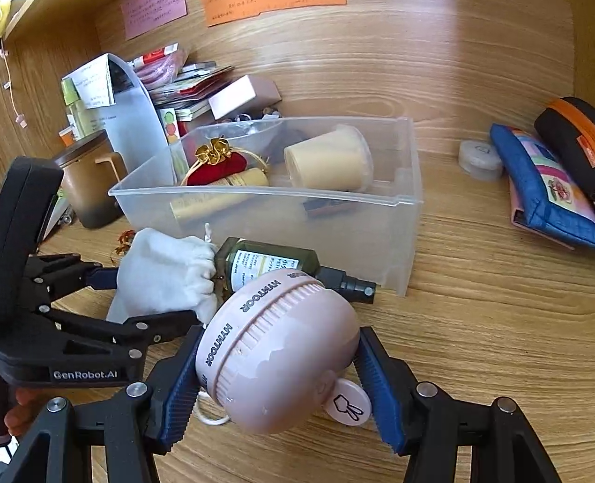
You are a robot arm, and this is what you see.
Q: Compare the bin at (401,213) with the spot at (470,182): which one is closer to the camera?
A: bin at (401,213)
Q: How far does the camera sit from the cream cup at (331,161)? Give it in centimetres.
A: 23.9
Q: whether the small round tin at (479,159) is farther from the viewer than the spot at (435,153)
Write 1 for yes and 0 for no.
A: 0
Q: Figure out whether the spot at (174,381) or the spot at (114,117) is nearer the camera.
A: spot at (174,381)
